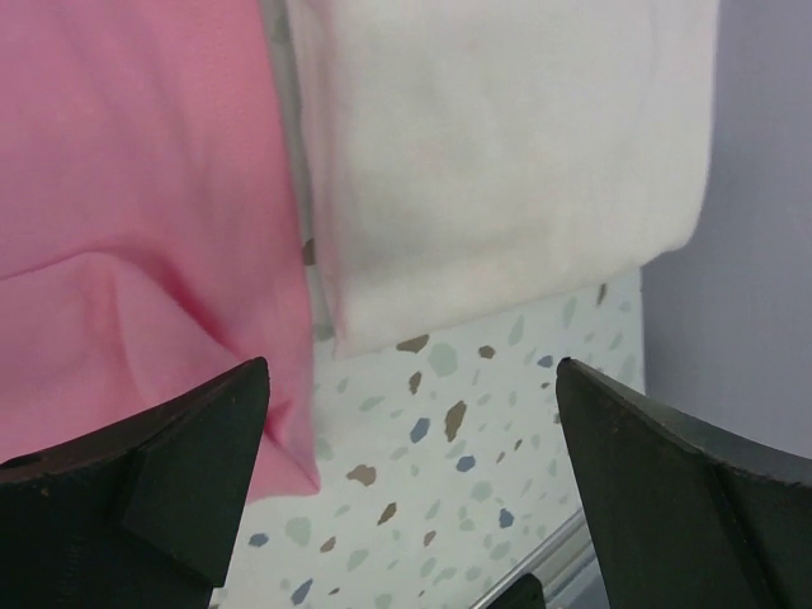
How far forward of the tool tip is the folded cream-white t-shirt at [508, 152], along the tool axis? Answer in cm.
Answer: Roughly 10.5 centimetres.
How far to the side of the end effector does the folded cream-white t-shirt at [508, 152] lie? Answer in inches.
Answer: Right 1.6 inches.
